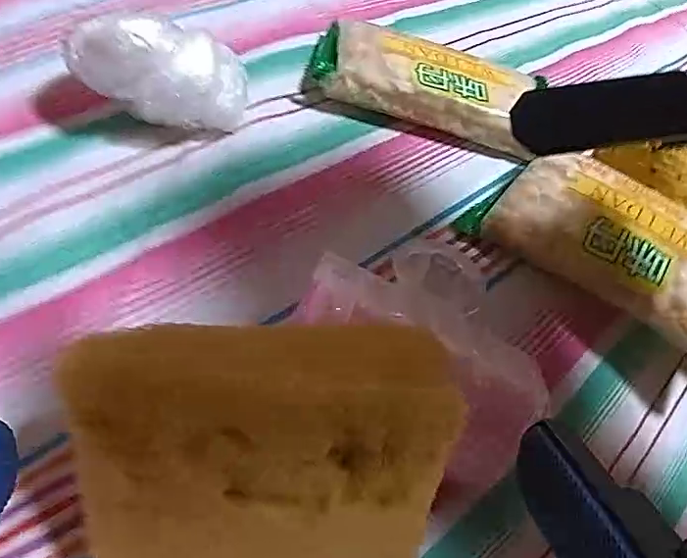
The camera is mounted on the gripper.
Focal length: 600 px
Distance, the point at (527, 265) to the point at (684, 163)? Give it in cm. around 7.7 centimetres
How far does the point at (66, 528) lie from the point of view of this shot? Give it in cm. around 12.1 centimetres
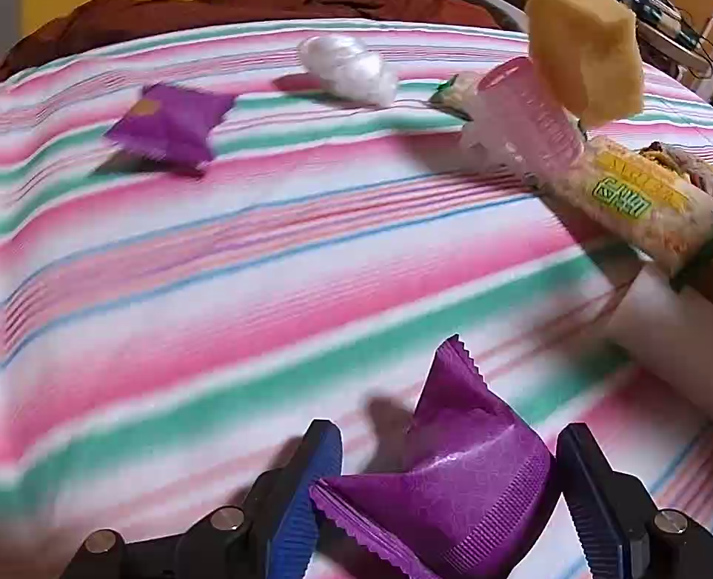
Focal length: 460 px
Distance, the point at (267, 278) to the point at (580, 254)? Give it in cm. around 15.0 centimetres
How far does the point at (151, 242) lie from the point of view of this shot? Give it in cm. around 17.4 centimetres
